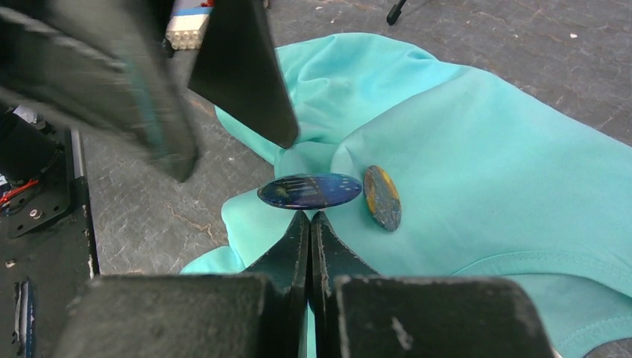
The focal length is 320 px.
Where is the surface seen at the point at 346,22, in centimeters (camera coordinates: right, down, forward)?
(4.6, -22.2, 45.0)

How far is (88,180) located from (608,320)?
1.629 ft

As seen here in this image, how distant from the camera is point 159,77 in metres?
0.089

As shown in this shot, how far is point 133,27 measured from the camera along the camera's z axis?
8.6 cm

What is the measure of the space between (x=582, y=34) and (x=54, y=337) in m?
0.598

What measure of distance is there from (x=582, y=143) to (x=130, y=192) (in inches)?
16.98

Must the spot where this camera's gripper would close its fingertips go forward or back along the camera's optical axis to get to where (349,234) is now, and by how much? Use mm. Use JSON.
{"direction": "forward", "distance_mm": 73}

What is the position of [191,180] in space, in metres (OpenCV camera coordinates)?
(-0.132, 0.000, 0.346)

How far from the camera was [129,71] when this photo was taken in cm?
9.0

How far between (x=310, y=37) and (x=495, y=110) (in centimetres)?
26.6

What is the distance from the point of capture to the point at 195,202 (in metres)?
0.329

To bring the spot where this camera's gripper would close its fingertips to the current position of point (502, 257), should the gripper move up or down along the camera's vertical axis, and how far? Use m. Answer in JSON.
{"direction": "down", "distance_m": 0.039}

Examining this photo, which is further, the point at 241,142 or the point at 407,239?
the point at 241,142

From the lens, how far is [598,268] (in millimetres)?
205

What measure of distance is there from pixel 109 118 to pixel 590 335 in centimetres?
28.7

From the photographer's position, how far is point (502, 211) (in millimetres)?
251

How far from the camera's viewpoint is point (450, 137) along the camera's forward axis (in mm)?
284

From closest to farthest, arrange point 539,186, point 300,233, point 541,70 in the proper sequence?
point 300,233 → point 539,186 → point 541,70

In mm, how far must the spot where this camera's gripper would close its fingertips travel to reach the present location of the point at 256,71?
83

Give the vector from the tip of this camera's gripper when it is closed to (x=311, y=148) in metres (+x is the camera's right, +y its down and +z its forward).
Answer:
(-0.001, -0.044, 0.134)

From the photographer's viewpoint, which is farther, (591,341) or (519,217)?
(519,217)

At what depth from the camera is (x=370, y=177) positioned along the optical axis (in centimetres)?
23.0

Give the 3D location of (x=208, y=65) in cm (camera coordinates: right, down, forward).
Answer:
(-6.0, -6.4, 18.0)

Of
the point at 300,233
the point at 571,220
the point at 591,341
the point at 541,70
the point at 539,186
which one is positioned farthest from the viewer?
the point at 541,70

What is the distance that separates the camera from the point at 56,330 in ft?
0.921
